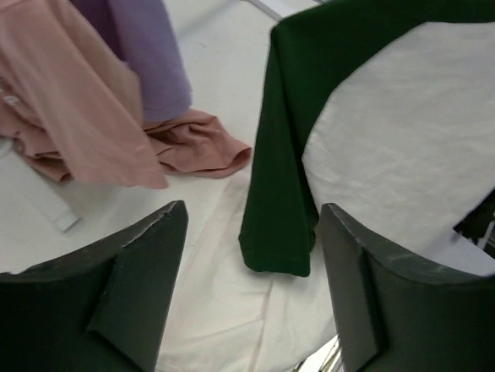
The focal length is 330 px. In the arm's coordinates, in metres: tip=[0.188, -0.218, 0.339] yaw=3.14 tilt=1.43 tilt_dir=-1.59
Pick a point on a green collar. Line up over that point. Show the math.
Green collar: at (425, 3)
Going straight down, the gripper lands at: (239, 315)
Error right in the image ≈ 0.138 m
Error up in the image ≈ 0.193 m
Image right, in the arm's axes = (cos(yaw), sin(yaw)) = (cos(3.14), sin(3.14)) = (-1.000, 0.002)
Image up, in the arm's axes = (-sin(yaw), cos(yaw)) = (-0.002, -1.000)
Move = error right × image right + error up × image up = 0.138 × (-1.000, 0.002) + 0.193 × (-0.002, -1.000) = (-0.138, -0.193) m
Goal = tip + move = (0.188, -0.218) + (-0.138, -0.193) = (0.050, -0.411) m
Length of the move = √((-0.138)² + (-0.193)²) = 0.237 m
Lined up already (within 0.02 m)? 0.237 ≥ 0.02, so no
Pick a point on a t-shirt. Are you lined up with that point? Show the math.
T-shirt: at (400, 110)
Going straight down, the gripper lands at: (239, 315)
Error right in the image ≈ 0.153 m
Error up in the image ≈ 0.164 m
Image right, in the arm's axes = (cos(yaw), sin(yaw)) = (cos(3.14), sin(3.14)) = (-1.000, 0.002)
Image up, in the arm's axes = (-sin(yaw), cos(yaw)) = (-0.002, -1.000)
Move = error right × image right + error up × image up = 0.153 × (-1.000, 0.002) + 0.164 × (-0.002, -1.000) = (-0.153, -0.164) m
Goal = tip + move = (0.188, -0.218) + (-0.153, -0.164) = (0.035, -0.382) m
Length of the move = √((-0.153)² + (-0.164)²) = 0.224 m
Lined up (within 0.02 m)? 0.224 ≥ 0.02, so no
